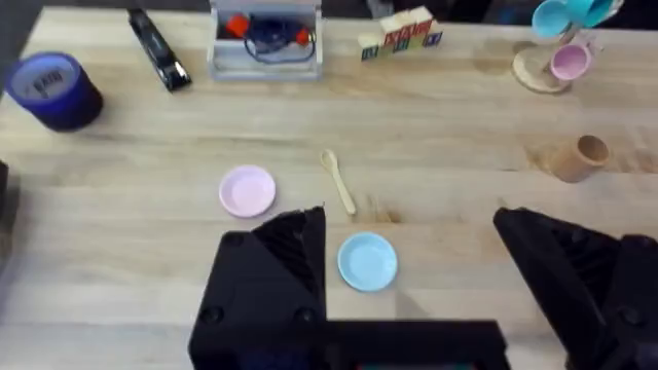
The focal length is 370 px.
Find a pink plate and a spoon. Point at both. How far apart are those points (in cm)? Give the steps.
Pink plate: at (248, 186), depth ≈ 54.4 cm
Spoon: at (327, 155), depth ≈ 57.6 cm
Offset in the image plane ≈ 12.5 cm
Depth offset = 57.6 - 54.4 = 3.2 cm
Straight-line distance = √(offset in the image plane² + depth offset²) = √(12.5² + 3.2²) = 12.9 cm
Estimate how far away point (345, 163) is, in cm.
57.1
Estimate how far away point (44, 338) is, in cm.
45.3
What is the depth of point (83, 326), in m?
0.460
